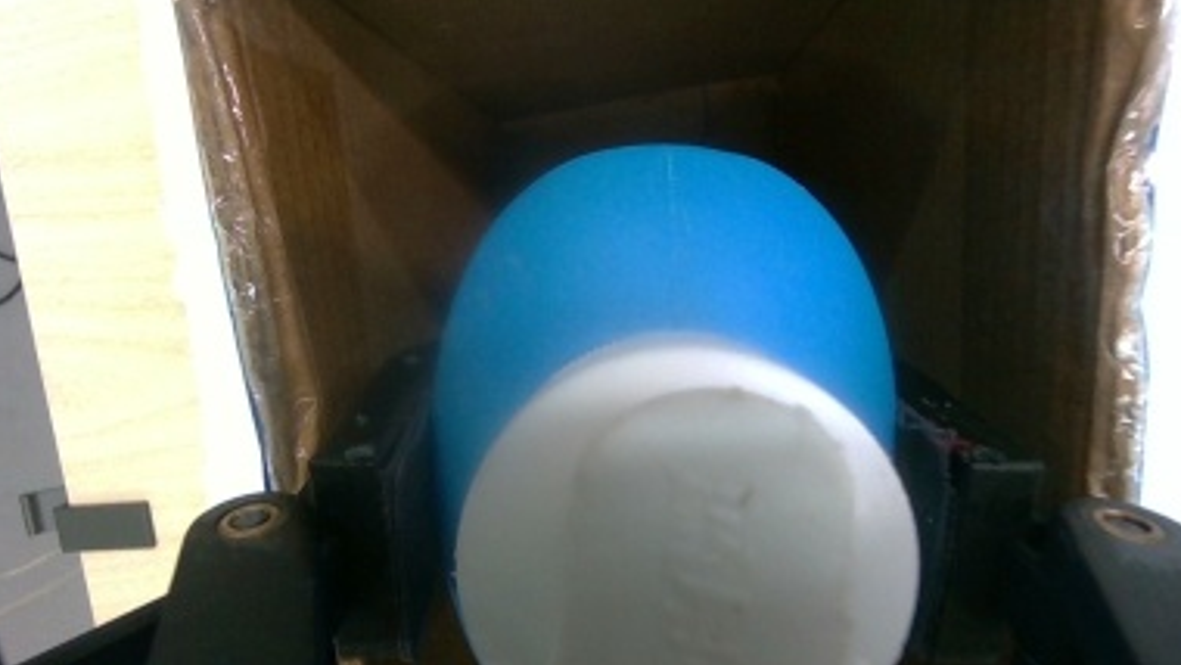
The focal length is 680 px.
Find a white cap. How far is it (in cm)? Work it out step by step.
Location: (688, 545)
Opposite edges: (461, 528), (912, 528)
Apparent size = 912 - 461 = 451 px
Actual size ≈ 3.9 cm
Depth = focal length × actual size / apparent size = 680 × 3.9 / 451 = 5.9 cm
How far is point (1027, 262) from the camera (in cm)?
7.0
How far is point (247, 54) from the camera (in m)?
0.078
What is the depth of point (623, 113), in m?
0.219
